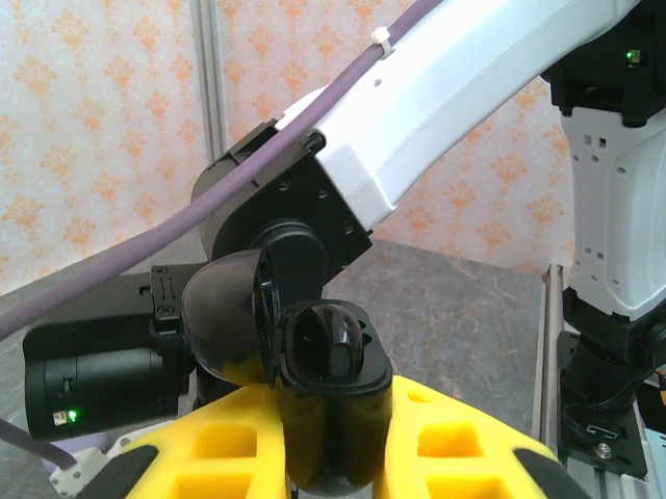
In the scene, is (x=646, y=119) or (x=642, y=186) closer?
(x=646, y=119)

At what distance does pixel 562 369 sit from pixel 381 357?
49.3cm

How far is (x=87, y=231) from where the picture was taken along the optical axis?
717 millimetres

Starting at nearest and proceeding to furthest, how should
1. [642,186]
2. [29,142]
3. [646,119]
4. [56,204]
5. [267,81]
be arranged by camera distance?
[646,119] → [642,186] → [29,142] → [56,204] → [267,81]

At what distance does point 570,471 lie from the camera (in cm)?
37.0

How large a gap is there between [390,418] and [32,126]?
73.1 cm

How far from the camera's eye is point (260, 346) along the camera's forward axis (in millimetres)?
63

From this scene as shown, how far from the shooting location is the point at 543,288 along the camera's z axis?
0.649 m

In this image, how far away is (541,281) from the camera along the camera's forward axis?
66.7 centimetres

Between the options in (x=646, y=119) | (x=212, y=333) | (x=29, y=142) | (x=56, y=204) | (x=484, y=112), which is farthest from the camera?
(x=56, y=204)

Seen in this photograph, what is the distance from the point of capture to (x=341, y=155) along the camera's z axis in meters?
0.165

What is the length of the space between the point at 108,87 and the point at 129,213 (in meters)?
0.227

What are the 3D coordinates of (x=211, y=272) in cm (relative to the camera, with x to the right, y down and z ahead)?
(-2.0, 0.4, 7.2)

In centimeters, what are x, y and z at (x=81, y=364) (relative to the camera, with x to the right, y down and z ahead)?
(-10.2, 4.7, 16.8)

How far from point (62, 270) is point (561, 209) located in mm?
829

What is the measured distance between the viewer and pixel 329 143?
16.4 centimetres

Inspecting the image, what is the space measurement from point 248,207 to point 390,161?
6.6cm

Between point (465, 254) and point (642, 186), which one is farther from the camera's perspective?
point (465, 254)

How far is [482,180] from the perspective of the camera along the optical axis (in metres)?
0.717

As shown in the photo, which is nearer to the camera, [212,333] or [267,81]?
[212,333]

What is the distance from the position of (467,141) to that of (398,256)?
9.08 inches

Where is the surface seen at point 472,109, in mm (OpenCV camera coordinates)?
(67, -66, 190)

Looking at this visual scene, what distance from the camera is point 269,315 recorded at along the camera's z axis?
76mm
